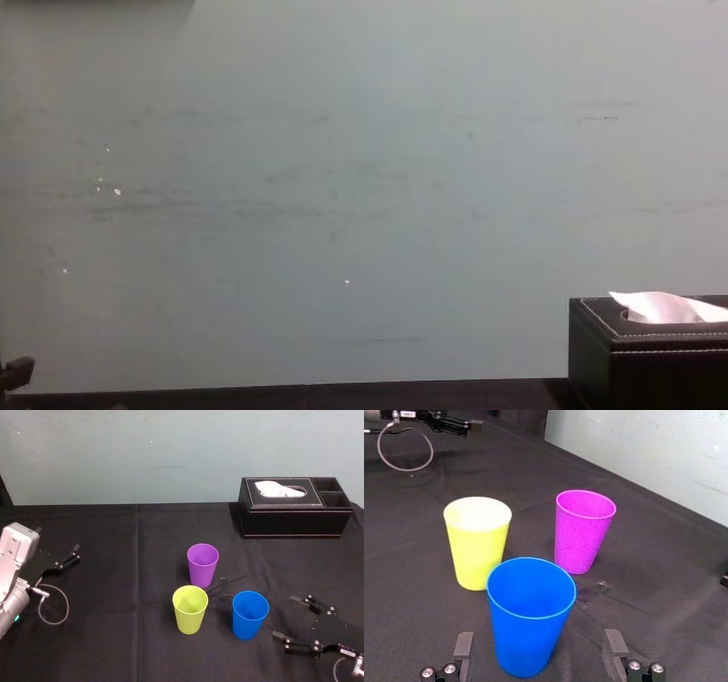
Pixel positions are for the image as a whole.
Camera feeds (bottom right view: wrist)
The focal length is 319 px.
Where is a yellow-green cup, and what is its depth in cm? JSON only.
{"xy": [477, 541], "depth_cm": 28.2}
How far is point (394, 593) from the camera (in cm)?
31.8
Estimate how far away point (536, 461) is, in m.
0.645
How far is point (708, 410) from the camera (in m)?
0.692
